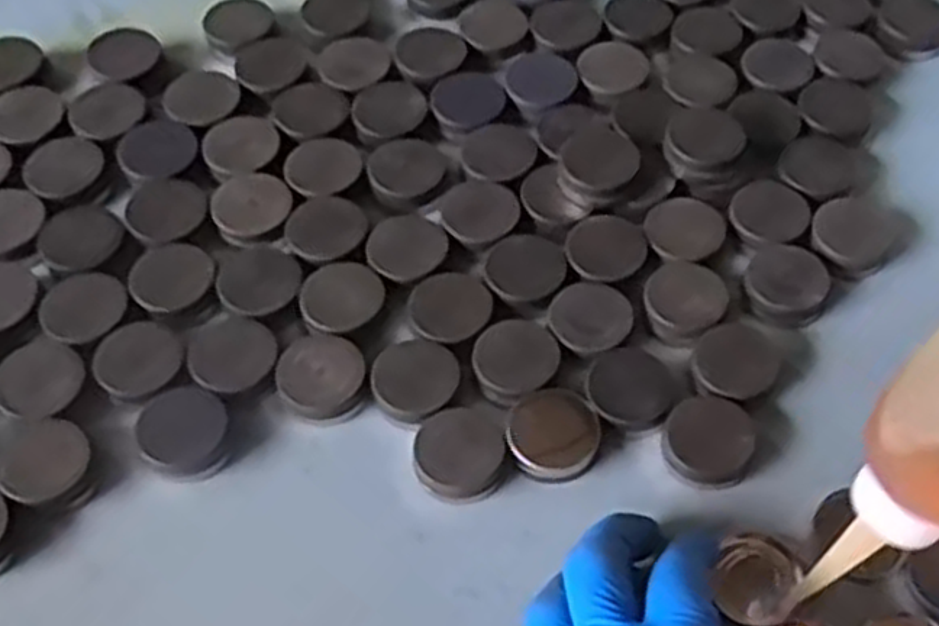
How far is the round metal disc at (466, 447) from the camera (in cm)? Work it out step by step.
Endpoints: (411, 453), (508, 453)
Physical size ≈ 3.5 cm
Apparent size = 508 - 411 = 97 px
Focal length ≈ 1020 px
Distance = focal length × physical size / apparent size = 1020 × 3.5 / 97 = 36.8 cm
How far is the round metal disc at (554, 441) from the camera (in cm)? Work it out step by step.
Endpoints: (506, 435), (603, 435)
Physical size ≈ 3.6 cm
Apparent size = 603 - 506 = 97 px
Distance = focal length × physical size / apparent size = 1020 × 3.6 / 97 = 37.9 cm
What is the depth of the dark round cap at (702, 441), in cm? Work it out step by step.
Endpoints: (660, 439), (758, 439)
Physical size ≈ 3.6 cm
Apparent size = 758 - 660 = 98 px
Distance = focal length × physical size / apparent size = 1020 × 3.6 / 98 = 37.5 cm
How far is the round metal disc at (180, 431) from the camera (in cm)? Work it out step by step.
Endpoints: (133, 431), (228, 431)
Physical size ≈ 3.5 cm
Apparent size = 228 - 133 = 95 px
Distance = focal length × physical size / apparent size = 1020 × 3.5 / 95 = 37.6 cm
